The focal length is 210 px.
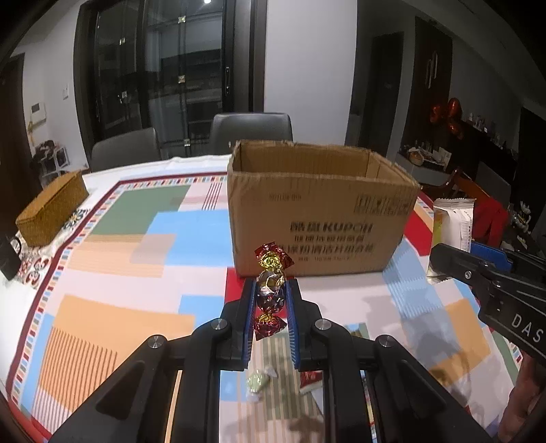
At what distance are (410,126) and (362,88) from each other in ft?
4.402

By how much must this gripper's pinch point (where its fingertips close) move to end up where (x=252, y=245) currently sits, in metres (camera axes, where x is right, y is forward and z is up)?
(-0.021, 0.114, 0.019)

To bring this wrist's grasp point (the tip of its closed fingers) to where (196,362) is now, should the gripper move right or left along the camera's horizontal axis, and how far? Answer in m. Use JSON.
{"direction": "left", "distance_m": 0.024}

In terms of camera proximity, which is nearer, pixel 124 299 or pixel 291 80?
pixel 124 299

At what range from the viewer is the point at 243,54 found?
997mm

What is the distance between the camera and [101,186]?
52.7 centimetres

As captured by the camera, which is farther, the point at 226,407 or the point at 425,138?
the point at 425,138

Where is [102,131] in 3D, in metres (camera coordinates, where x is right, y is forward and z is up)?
(-1.467, 1.231, 0.878)

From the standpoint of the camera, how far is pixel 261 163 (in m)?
0.325

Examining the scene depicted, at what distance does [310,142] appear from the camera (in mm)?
1354

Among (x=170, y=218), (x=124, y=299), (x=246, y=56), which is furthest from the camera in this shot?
(x=246, y=56)

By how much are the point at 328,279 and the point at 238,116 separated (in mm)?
838

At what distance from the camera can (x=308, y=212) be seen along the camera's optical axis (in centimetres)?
21.9

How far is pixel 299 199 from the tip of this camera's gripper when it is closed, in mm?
107

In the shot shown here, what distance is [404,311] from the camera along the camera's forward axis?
0.790 feet

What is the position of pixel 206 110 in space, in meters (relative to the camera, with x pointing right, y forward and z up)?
(-0.458, 1.272, 0.871)

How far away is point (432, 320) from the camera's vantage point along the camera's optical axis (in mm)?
222

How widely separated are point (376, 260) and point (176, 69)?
1.611 metres

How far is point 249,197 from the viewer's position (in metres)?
0.206

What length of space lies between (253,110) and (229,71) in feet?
1.117

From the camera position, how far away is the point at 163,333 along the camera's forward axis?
21.3cm

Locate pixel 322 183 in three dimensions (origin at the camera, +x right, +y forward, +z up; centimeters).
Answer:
(5.1, 19.8, 4.8)

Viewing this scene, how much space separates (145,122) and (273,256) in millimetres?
1677

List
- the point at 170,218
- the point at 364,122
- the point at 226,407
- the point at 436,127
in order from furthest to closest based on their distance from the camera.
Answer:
the point at 364,122 → the point at 436,127 → the point at 170,218 → the point at 226,407

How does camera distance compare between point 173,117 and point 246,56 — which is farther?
point 173,117

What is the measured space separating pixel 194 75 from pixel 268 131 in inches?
33.30

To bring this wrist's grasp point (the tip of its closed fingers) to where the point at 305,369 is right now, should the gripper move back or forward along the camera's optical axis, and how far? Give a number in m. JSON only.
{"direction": "back", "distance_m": 0.065}
